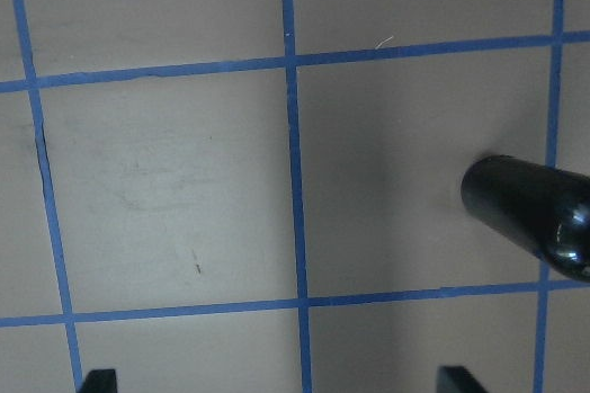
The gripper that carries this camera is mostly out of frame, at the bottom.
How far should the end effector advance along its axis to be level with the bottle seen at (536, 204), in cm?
23.3 centimeters.

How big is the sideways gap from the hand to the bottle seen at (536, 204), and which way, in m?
0.212 meters to the right.

